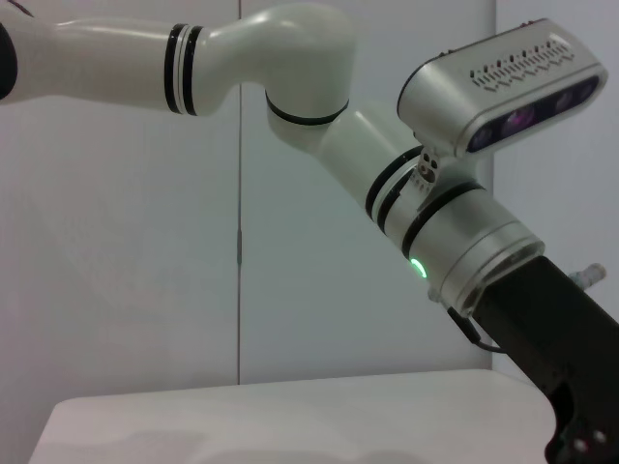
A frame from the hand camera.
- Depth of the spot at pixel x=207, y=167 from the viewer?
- Approximately 72.7 cm.
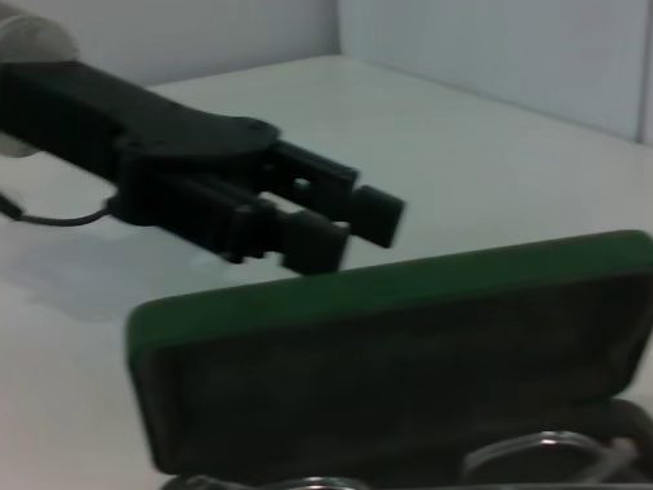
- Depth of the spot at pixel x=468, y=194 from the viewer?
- Approximately 49.9 cm.
